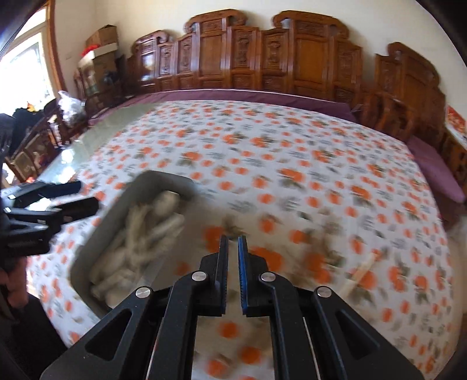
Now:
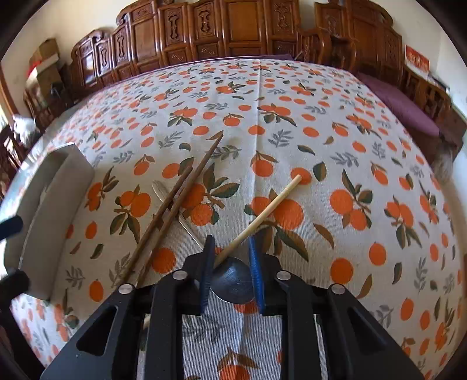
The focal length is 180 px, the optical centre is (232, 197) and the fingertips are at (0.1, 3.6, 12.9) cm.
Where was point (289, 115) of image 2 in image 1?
[369, 200]
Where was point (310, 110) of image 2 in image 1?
[382, 195]
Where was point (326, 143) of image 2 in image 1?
[391, 230]
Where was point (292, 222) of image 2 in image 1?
[368, 285]
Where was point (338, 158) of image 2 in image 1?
[396, 243]
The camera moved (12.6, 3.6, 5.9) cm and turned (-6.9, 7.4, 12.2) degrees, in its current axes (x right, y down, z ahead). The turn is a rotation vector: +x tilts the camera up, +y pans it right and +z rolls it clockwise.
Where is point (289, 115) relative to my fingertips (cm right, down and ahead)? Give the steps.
Same point in image 1: (369, 200)
Lens distortion: too large to triangulate
Depth ≈ 22.0 cm
Right of the camera ≈ 7.9 cm
Down from the camera ≈ -11.1 cm
Offset = (right, down, depth) - fingertips = (7.9, -11.1, 22.0) - (0.1, 3.6, 12.9) = (7.8, -14.7, 9.1) cm
Between the fingers? no
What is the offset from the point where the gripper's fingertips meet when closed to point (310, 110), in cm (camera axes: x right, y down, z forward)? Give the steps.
Same point in image 1: (382, 195)
Lens distortion: too large to triangulate
Depth ≈ 22.8 cm
Right of the camera ≈ 11.7 cm
Down from the camera ≈ -13.0 cm
Offset = (right, down, depth) - fingertips = (11.7, -13.0, 22.8) - (0.1, 3.6, 12.9) = (11.6, -16.6, 9.9) cm
Between the fingers? no
